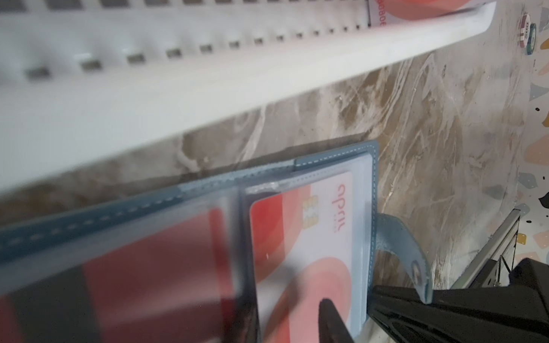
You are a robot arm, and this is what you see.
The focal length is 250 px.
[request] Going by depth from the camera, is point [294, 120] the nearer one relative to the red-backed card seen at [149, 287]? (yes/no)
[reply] no
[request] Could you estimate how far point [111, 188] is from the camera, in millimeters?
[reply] It's roughly 68mm from the lens.
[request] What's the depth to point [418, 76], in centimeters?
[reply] The camera is 15.9cm from point [418, 76].
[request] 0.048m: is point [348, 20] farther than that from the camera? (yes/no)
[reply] yes
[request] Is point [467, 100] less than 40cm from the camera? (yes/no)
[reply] yes
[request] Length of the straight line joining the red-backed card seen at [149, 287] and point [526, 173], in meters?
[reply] Straight line: 0.679m.
